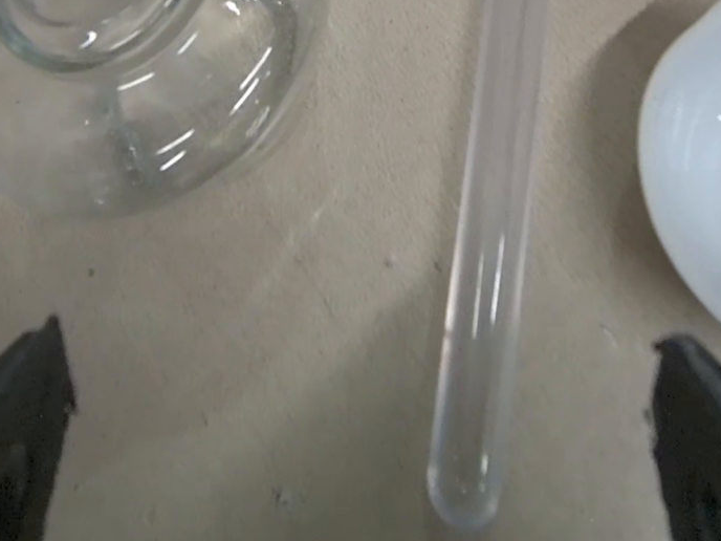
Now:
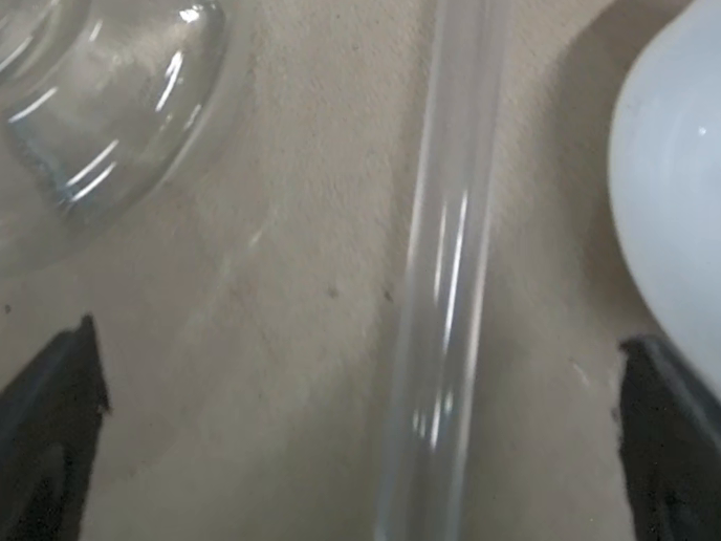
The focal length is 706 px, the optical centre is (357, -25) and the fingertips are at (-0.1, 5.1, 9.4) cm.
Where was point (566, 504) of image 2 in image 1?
[597, 453]
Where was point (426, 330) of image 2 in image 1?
[474, 296]
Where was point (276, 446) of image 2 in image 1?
[335, 398]
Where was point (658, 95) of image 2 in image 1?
[681, 88]
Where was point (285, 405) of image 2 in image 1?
[344, 362]
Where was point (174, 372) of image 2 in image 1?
[242, 331]
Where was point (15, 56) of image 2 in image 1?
[138, 32]
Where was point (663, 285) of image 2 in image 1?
[688, 252]
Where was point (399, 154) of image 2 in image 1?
[447, 143]
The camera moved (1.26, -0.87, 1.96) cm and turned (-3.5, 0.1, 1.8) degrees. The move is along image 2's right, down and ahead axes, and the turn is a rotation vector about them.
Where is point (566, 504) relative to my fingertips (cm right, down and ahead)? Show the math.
In image 1: (597, 453)
Lens distortion: small
With the camera's turn undone = (597, 453) rotated by (3.5, -0.1, -1.8) degrees = (600, 385)
Shift in y = 385 − 504 = -119 px
Pixels from centre = 385 − (-25) = 410 px
Depth = (focal length × move down − pixels from centre × move ahead) / shift = (706 × (-0.87) − 410 × 1.96) / (-119) = (-614.22 − 803.6) / (-119) = -1417.82 / (-119) = 11.9 cm
Right of the camera ≈ 3.6 cm
Down from the camera ≈ 8.4 cm
Offset = (right, down, depth) − fingertips = (3.6, 8.4, 11.9) − (-0.1, 5.1, 9.4) = (3.7, 3.3, 2.5) cm
Would closing now pinch that exact spot? no
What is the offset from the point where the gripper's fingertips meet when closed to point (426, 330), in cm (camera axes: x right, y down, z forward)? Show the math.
In image 1: (474, 296)
Lens distortion: small
With the camera's turn undone = (474, 296) rotated by (3.5, -0.1, -1.8) degrees = (479, 242)
Shift in y = 242 − 330 = -88 px
Pixels from centre = 242 − (-25) = 267 px
Depth = (focal length × move down − pixels from centre × move ahead) / shift = (706 × (-0.87) − 267 × 1.96) / (-88) = (-614.22 − 523.32) / (-88) = -1137.54 / (-88) = 12.9 cm
Right of the camera ≈ 1.3 cm
Down from the camera ≈ 6.1 cm
Offset = (right, down, depth) − fingertips = (1.3, 6.1, 12.9) − (-0.1, 5.1, 9.4) = (1.4, 1.0, 3.5) cm
Would closing now pinch that exact spot? no
